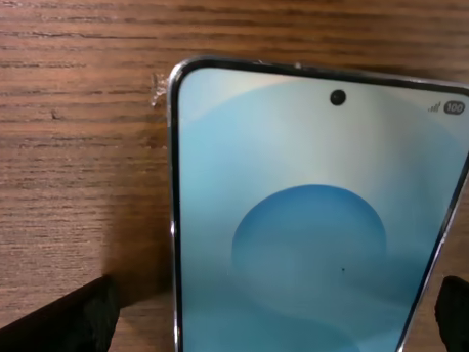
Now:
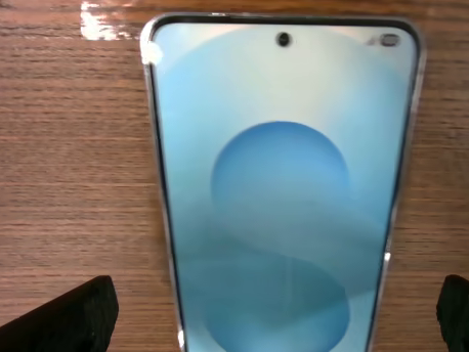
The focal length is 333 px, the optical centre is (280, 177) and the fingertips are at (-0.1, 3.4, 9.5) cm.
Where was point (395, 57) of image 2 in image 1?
[457, 126]
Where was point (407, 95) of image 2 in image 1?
[463, 168]
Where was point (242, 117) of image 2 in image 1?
[276, 177]
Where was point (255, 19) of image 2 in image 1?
[307, 72]
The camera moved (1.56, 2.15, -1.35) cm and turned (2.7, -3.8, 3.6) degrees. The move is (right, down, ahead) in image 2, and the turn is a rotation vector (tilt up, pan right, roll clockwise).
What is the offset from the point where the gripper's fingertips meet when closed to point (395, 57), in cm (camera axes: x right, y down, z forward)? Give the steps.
Same point in image 1: (457, 126)
Lens distortion: small
With the camera's turn undone = (457, 126) rotated by (-2.7, 3.8, -3.6) degrees = (482, 128)
Shift in x = 482 - 395 = 87 px
Pixels from centre = 482 - 280 = 202 px
Depth = (focal length * move right - pixels from centre * move ahead) / shift = (333 * 1.56 - 202 * (-1.35)) / 87 = (519.48 - (-272.7)) / 87 = 792.18 / 87 = 9.1 cm
Right of the camera = (x - centre x) * depth / focal length = (395 - 280) * 9.1 / 333 = 3.1 cm
Down from the camera = (y - centre y) * depth / focal length = (57 - 177) * 9.1 / 333 = -3.3 cm
Offset = (right, down, depth) - fingertips = (3.1, -3.3, 9.1) - (-0.1, 3.4, 9.5) = (3.2, -6.7, -0.4) cm
Would the fingertips close on that exact spot? no
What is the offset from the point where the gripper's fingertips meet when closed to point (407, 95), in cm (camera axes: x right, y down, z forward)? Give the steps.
Same point in image 1: (463, 168)
Lens distortion: small
With the camera's turn undone = (463, 168) rotated by (-2.7, 3.8, -3.6) degrees = (492, 171)
Shift in x = 492 - 407 = 85 px
Pixels from centre = 492 - 280 = 212 px
Depth = (focal length * move right - pixels from centre * move ahead) / shift = (333 * 1.56 - 212 * (-1.35)) / 85 = (519.48 - (-286.2)) / 85 = 805.68 / 85 = 9.5 cm
Right of the camera = (x - centre x) * depth / focal length = (407 - 280) * 9.5 / 333 = 3.6 cm
Down from the camera = (y - centre y) * depth / focal length = (95 - 177) * 9.5 / 333 = -2.3 cm
Offset = (right, down, depth) - fingertips = (3.6, -2.3, 9.5) - (-0.1, 3.4, 9.5) = (3.7, -5.7, 0.0) cm
Would the fingertips close on that exact spot? no
